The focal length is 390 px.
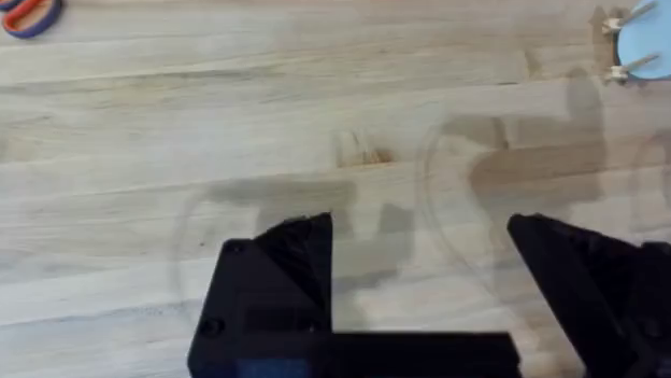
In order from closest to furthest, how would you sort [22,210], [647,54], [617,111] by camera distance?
1. [22,210]
2. [647,54]
3. [617,111]

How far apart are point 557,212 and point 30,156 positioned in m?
0.671

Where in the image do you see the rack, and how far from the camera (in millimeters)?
[622,51], 553 millimeters

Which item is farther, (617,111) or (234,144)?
(617,111)

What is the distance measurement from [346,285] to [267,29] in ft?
1.120

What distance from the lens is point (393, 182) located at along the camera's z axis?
20.13 inches

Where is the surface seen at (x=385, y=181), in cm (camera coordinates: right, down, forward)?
(6.5, -1.0, 51.0)

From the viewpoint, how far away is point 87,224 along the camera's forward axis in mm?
459

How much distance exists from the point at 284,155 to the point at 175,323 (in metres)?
0.241

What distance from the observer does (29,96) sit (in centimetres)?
45.9

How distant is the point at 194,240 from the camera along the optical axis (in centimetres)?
47.4

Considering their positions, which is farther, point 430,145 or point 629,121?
point 629,121

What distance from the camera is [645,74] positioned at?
0.523 m

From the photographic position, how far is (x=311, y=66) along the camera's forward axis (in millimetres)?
507

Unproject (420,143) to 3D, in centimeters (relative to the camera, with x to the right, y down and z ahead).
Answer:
(11.3, -6.0, 52.0)

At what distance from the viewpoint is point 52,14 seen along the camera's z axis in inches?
18.14

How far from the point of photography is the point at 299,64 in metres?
0.505

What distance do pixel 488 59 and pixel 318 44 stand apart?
9.19 inches
